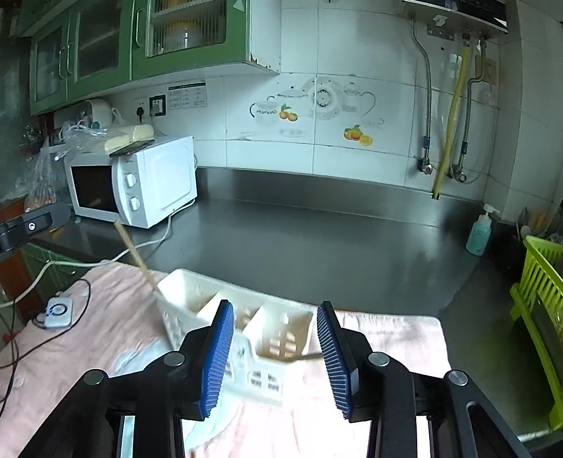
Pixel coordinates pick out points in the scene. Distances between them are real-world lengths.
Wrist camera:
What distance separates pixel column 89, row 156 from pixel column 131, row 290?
550 mm.
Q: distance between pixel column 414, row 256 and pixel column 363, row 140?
423 mm.
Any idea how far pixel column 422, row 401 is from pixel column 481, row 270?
805 mm.
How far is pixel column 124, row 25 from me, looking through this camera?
550 mm.
